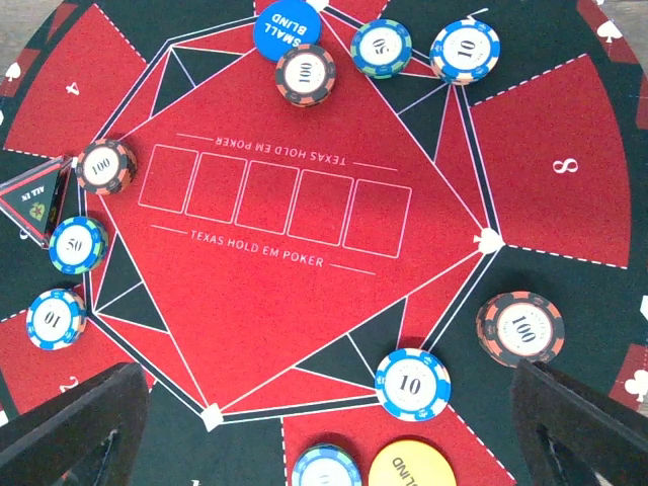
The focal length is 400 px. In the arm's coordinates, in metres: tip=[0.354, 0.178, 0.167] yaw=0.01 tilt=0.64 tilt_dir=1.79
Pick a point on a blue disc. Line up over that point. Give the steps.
Blue disc: at (289, 24)
Spot straight below the gripper: (364, 345)
Gap right in the image ~ -0.050 m
Gap up in the image ~ 0.220 m
Image right, in the arm's axes = (cos(yaw), sin(yaw)) = (cos(0.01), sin(0.01)) = (1.000, 0.010)
Image up, in the arm's axes = (-sin(yaw), cos(yaw)) = (-0.010, 1.000)
Move = gap right * image right + gap up * image up = -0.050 * (1.000, 0.010) + 0.220 * (-0.010, 1.000) = (-0.052, 0.220) m
Target = tip + move = (0.354, 0.178) + (-0.052, 0.220) = (0.302, 0.398) m
Length of the move = sqrt((-0.052)**2 + 0.220**2) = 0.226 m
Lined up to begin with (within 0.02 m)? 0.226 >= 0.02, so no
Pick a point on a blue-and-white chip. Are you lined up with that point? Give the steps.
Blue-and-white chip: at (412, 380)
Spot straight below the gripper: (364, 345)
Gap right in the image ~ 0.028 m
Gap up in the image ~ -0.018 m
Image right, in the arm's axes = (cos(yaw), sin(yaw)) = (cos(0.01), sin(0.01)) = (1.000, 0.010)
Image up, in the arm's axes = (-sin(yaw), cos(yaw)) = (-0.010, 1.000)
Move = gap right * image right + gap up * image up = 0.028 * (1.000, 0.010) + (-0.018) * (-0.010, 1.000) = (0.028, -0.018) m
Target = tip + move = (0.354, 0.178) + (0.028, -0.018) = (0.382, 0.160) m
Length of the move = sqrt(0.028**2 + (-0.018)**2) = 0.033 m
Lined up (within 0.02 m)? 0.033 >= 0.02, so no
